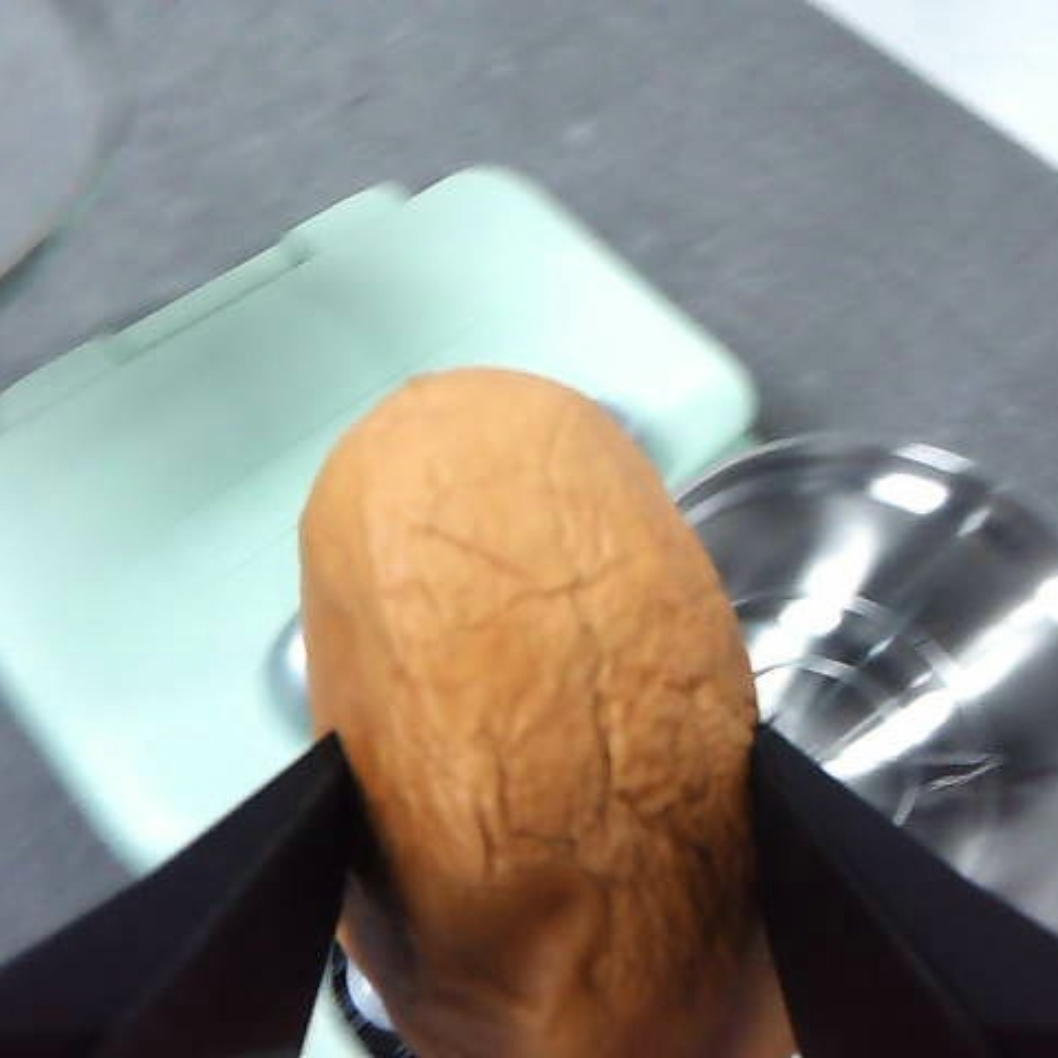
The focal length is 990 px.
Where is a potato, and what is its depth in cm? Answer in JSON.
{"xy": [530, 708], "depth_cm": 10.1}
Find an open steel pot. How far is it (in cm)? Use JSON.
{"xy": [946, 651], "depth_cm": 30.4}
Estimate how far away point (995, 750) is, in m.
0.30
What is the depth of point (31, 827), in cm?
35.6
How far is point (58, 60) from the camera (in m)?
0.54
